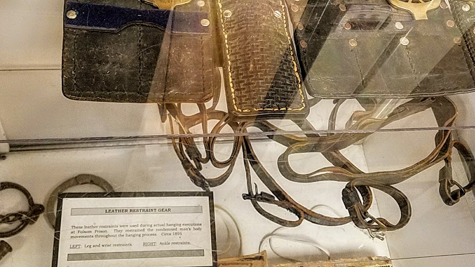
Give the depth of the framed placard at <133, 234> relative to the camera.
about 68.3 cm

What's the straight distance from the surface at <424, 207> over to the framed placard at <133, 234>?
about 28.5 cm

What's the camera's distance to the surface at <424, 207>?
about 75.9 cm

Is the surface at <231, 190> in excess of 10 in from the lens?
yep

